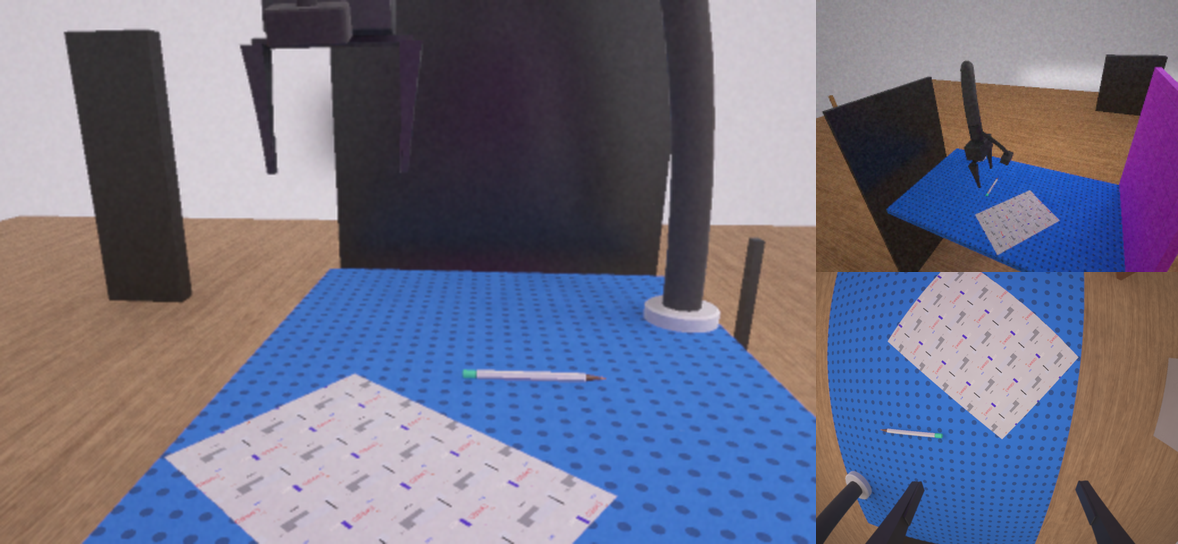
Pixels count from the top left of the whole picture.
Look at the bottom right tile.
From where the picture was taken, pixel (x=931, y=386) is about 324 millimeters away.
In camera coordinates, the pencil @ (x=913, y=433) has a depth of 341 millimeters.
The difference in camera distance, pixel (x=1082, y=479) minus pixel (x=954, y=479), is 883 millimeters.
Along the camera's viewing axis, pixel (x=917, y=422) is 344 millimeters out.
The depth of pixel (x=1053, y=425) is 340 millimeters.
